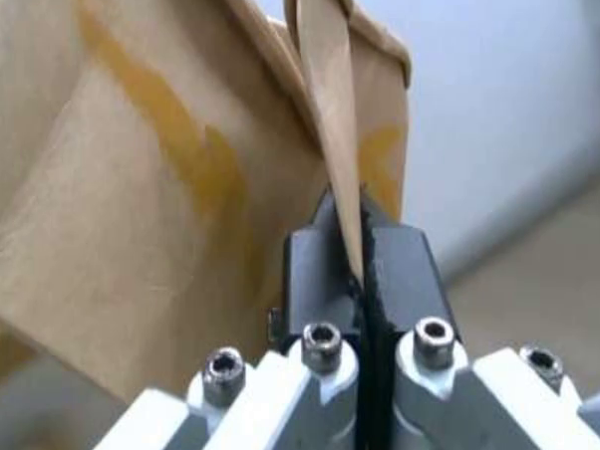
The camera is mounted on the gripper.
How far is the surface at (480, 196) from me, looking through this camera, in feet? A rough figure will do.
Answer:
6
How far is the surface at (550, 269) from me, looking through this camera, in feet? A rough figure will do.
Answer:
5
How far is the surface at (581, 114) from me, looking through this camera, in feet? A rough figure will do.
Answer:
6
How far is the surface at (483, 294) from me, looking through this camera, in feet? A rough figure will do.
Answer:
5
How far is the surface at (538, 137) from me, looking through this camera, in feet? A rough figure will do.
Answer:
6
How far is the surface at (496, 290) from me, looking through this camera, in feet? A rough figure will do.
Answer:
5
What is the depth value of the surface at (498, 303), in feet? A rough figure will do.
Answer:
5
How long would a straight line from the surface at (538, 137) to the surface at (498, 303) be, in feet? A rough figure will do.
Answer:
2
